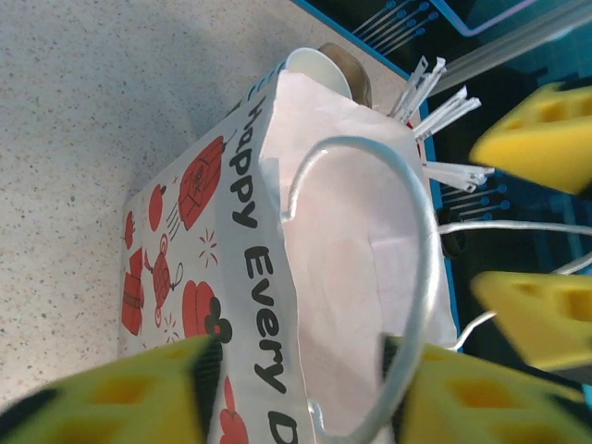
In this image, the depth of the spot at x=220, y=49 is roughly 49.0 cm.
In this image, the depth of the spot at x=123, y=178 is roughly 36.7 cm.
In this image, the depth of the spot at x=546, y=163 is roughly 15.6 cm.
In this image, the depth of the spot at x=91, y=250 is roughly 33.3 cm.
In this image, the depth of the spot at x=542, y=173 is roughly 16.3 cm.
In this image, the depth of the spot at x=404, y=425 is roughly 7.7 cm.
